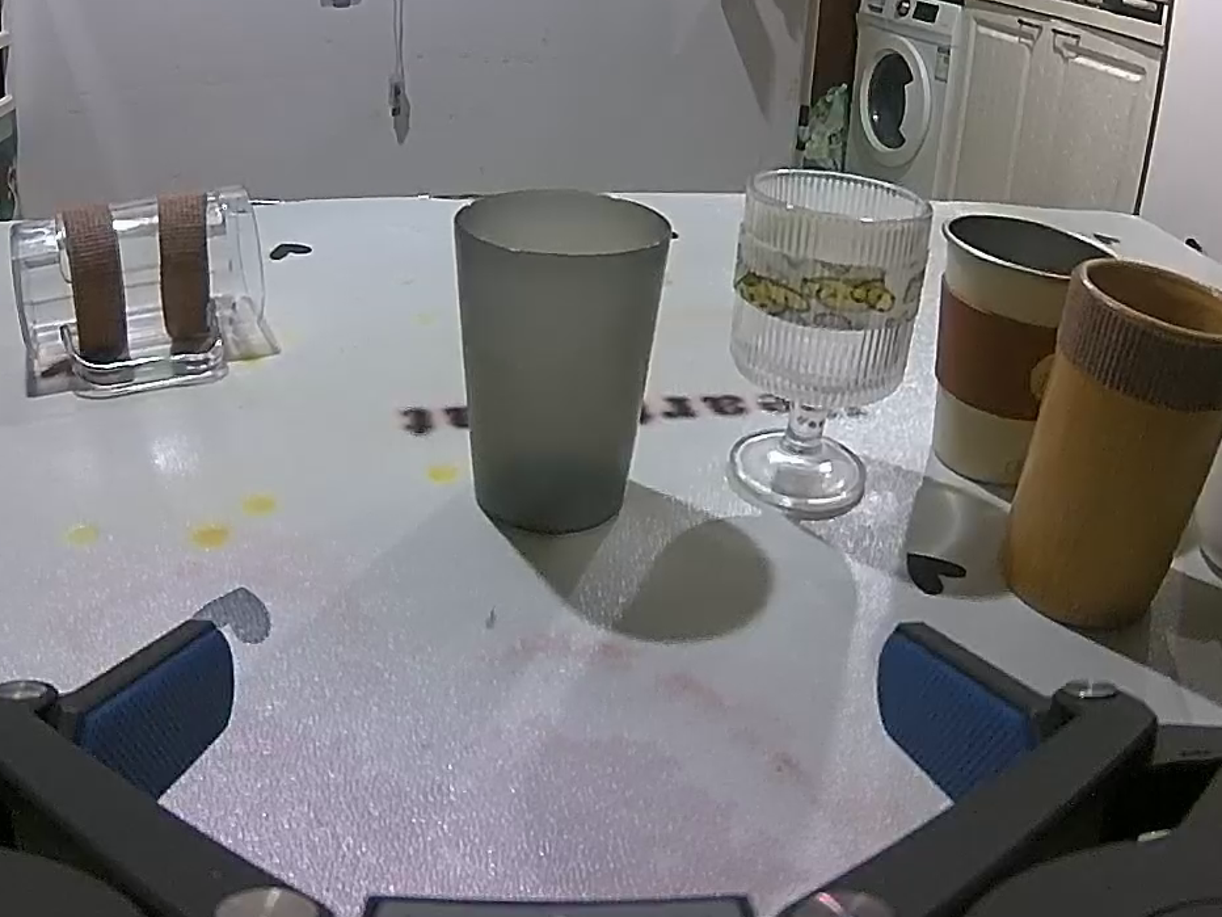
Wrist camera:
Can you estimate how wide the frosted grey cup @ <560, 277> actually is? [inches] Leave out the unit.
2.6
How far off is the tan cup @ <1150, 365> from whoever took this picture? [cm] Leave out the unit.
27.0
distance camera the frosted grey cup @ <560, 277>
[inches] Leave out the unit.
12.3
